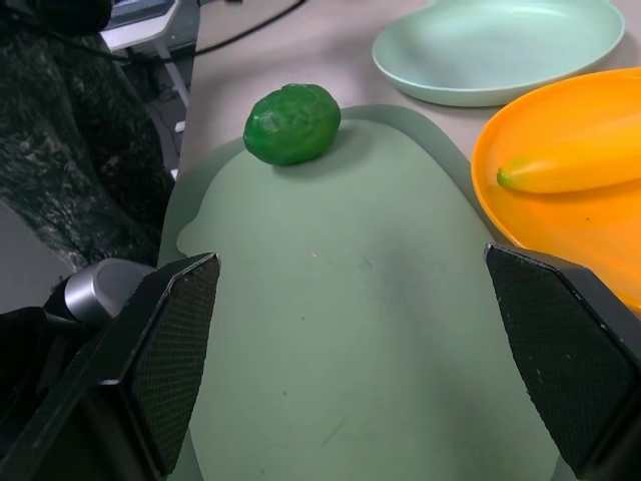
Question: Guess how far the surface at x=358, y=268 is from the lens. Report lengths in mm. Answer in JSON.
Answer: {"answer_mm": 227}

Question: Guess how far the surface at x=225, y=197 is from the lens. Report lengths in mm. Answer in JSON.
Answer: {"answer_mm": 297}

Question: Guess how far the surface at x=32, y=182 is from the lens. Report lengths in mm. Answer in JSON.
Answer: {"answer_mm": 515}

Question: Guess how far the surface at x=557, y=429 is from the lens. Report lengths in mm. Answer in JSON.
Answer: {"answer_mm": 72}

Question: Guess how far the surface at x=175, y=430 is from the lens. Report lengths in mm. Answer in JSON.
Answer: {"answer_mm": 71}

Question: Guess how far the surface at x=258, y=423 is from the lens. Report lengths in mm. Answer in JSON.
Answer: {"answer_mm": 183}

